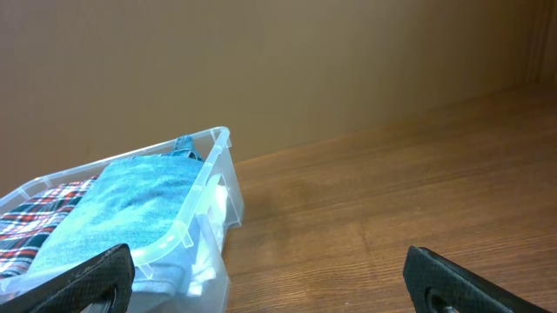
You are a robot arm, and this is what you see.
Homework: in the wrist camera image, how far above or below the gripper axis is the container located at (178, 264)?
Answer: 11.6 cm down
how far left or right do the fingers have to go to be in line with the container
Answer: 8.5 cm left
does the blue denim garment located at (126, 209) fall within 55 cm of gripper tips
Answer: Yes
how much further forward from the gripper tips to the container
Answer: Approximately 11.0 cm
